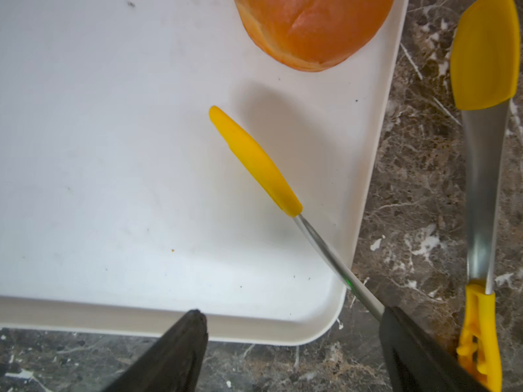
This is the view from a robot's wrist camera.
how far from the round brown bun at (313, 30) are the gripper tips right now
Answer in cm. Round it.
Roughly 13 cm.
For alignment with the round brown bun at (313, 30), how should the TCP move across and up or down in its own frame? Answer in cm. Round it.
Right: 1 cm and up: 11 cm.
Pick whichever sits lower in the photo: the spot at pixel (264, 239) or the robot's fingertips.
The robot's fingertips.
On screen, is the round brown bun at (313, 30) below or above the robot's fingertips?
Above.
